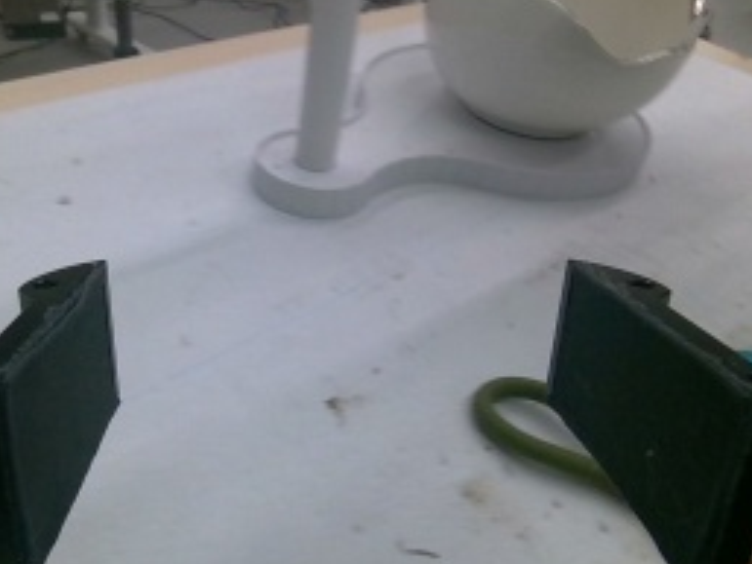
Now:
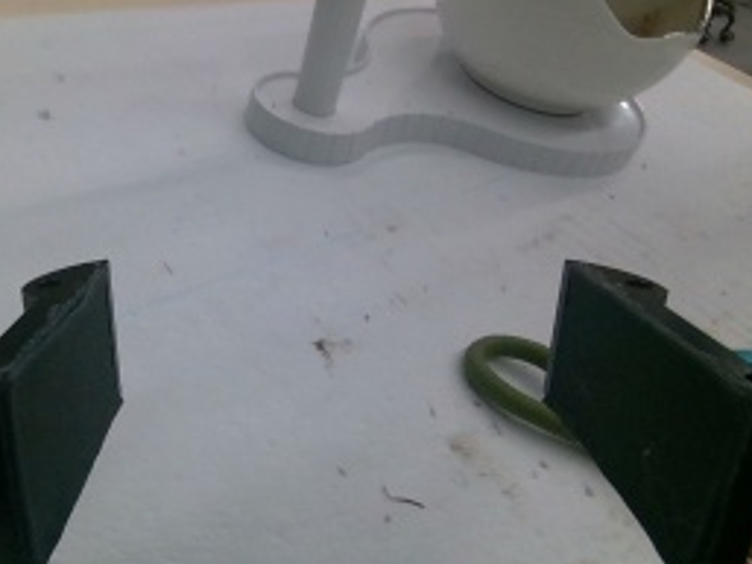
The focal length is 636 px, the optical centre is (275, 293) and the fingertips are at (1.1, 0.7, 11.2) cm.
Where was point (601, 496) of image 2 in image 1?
[616, 531]
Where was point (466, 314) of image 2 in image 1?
[474, 357]
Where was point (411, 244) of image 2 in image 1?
[417, 289]
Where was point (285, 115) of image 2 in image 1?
[287, 175]
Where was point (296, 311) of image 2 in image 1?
[308, 371]
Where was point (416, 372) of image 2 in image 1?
[427, 421]
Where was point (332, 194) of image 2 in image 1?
[338, 248]
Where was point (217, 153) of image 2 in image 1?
[228, 220]
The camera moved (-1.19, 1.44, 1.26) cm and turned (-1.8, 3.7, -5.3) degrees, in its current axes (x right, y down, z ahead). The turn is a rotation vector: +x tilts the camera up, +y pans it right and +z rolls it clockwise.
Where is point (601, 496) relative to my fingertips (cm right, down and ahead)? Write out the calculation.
In image 1: (616, 531)
Lens distortion: small
With the camera's turn undone = (616, 531) rotated by (1.8, -3.7, 5.3) degrees = (540, 529)
Shift in x = 540 - 601 = -61 px
Pixels from centre = 540 - 275 = 265 px
Depth = (focal length × move right - pixels from centre × move ahead) / shift = (636 × (-1.19) - 265 × 1.26) / (-61) = (-756.84 - 333.9) / (-61) = -1090.74 / (-61) = 17.9 cm
Right of the camera ≈ 9.3 cm
Down from the camera ≈ 5.8 cm
Offset = (right, down, depth) - fingertips = (9.3, 5.8, 17.9) - (1.1, 0.7, 11.2) = (8.2, 5.1, 6.7) cm
Is that point where the fingertips would close? no
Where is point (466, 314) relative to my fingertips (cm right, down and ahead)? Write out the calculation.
In image 1: (474, 357)
Lens distortion: small
With the camera's turn undone = (474, 357) rotated by (1.8, -3.7, 5.3) degrees = (424, 352)
Shift in x = 424 - 466 = -42 px
Pixels from centre = 424 - 275 = 149 px
Depth = (focal length × move right - pixels from centre × move ahead) / shift = (636 × (-1.19) - 149 × 1.26) / (-42) = (-756.84 - 187.74) / (-42) = -944.58 / (-42) = 22.5 cm
Right of the camera = (x - centre x) × depth / focal length = (466 - 275) × 22.5 / 636 = 6.8 cm
Down from the camera = (y - centre y) × depth / focal length = (314 - 293) × 22.5 / 636 = 0.7 cm
Offset = (right, down, depth) - fingertips = (6.8, 0.7, 22.5) - (1.1, 0.7, 11.2) = (5.7, 0.0, 11.3) cm
Is that point where the fingertips would close? no
